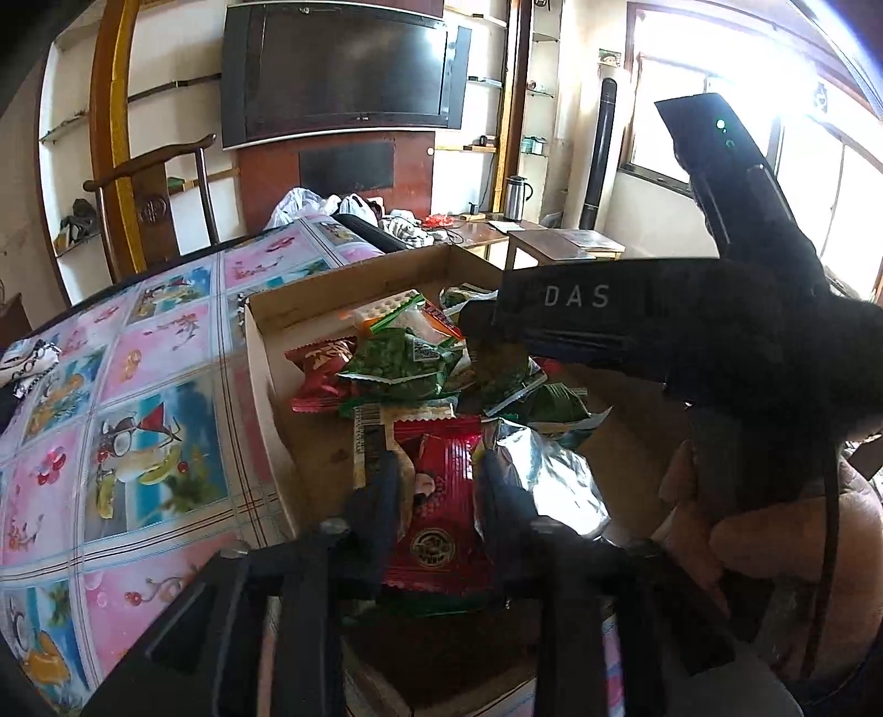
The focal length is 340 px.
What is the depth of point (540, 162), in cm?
206.9
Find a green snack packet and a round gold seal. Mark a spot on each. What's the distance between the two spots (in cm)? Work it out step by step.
Green snack packet: at (393, 364), depth ≈ 15.1 cm
Round gold seal: at (434, 549), depth ≈ 9.4 cm
Gap across the image ≈ 6.1 cm
Depth gap = 15.1 − 9.4 = 5.7 cm
Straight-line distance = √(gap across the image² + depth gap²) = √(6.1² + 5.7²) = 8.3 cm
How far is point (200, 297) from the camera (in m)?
0.333
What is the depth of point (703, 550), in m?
0.069
